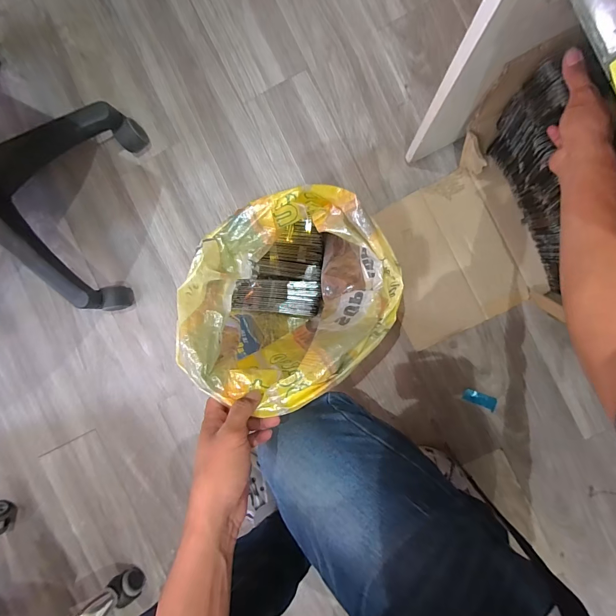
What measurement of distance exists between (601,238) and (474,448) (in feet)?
1.609

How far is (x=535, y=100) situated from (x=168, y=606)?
711 mm

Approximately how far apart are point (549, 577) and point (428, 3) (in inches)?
36.79

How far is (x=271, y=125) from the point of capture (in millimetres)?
685

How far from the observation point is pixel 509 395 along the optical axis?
0.668 m

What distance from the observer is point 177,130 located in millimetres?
699

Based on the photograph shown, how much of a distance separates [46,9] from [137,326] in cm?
64.7

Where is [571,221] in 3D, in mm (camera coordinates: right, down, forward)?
(299, -99, 375)

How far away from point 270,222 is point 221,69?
1.506ft

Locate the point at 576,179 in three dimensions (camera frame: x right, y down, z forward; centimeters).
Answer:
(31.2, -14.9, 38.4)

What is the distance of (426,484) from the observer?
384mm

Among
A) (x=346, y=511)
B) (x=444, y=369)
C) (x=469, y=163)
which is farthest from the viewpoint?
(x=444, y=369)

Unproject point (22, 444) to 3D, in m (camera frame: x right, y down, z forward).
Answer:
(-0.626, 0.300, 0.725)

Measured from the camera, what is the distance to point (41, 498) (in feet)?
2.385

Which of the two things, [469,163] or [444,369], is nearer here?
[469,163]

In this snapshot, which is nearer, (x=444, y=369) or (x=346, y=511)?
(x=346, y=511)

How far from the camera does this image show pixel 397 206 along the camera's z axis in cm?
65.7

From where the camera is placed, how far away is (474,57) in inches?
14.29

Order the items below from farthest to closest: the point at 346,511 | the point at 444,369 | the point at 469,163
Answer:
the point at 444,369 > the point at 469,163 > the point at 346,511

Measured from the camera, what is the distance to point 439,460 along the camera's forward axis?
64.8 cm

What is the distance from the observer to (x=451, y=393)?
0.679 meters

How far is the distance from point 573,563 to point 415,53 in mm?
1048

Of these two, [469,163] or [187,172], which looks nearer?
[469,163]
